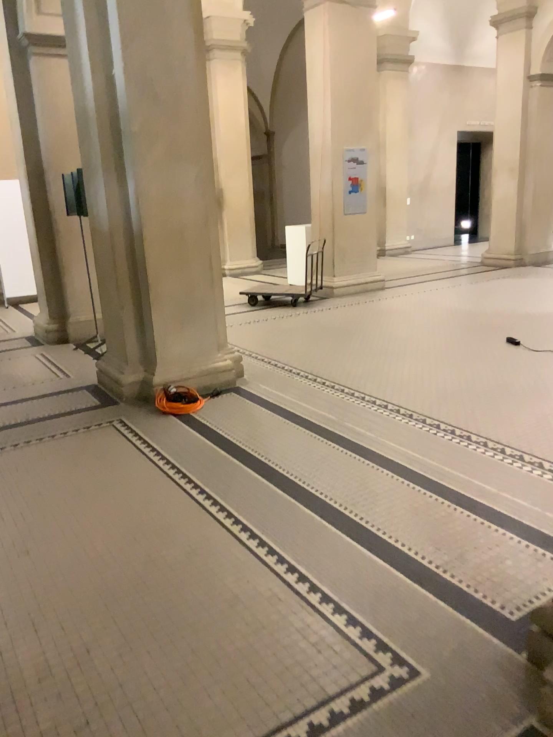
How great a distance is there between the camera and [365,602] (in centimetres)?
233

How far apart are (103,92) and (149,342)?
72.4 inches

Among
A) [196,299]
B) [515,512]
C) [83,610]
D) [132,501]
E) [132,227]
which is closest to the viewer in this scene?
[83,610]

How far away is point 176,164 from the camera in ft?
15.1

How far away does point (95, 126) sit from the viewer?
443 cm

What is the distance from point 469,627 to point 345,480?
1253mm

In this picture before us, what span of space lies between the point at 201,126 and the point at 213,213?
644 millimetres

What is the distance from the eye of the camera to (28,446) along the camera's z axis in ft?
13.2

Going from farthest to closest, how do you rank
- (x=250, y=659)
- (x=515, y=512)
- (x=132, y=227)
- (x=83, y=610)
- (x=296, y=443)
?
(x=132, y=227)
(x=296, y=443)
(x=515, y=512)
(x=83, y=610)
(x=250, y=659)

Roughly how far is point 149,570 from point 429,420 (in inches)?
88.4

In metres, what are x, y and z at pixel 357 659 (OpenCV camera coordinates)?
(0.27, 1.00, 2.05)

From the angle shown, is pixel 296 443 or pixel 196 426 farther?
pixel 196 426

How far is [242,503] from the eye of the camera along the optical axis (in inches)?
124

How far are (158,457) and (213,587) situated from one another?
1.41 meters

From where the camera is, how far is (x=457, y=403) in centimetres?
440

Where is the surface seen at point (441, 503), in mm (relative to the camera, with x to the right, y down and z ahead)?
(817, 709, 3031)

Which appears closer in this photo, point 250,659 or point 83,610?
point 250,659

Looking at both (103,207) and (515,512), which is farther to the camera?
(103,207)

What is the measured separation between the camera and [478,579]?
7.95 ft

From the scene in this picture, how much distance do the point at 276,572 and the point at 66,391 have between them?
9.98 ft

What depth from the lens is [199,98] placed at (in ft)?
15.0

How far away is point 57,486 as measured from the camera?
11.3ft

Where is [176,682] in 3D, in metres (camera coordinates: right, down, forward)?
(-0.33, 1.05, 2.00)
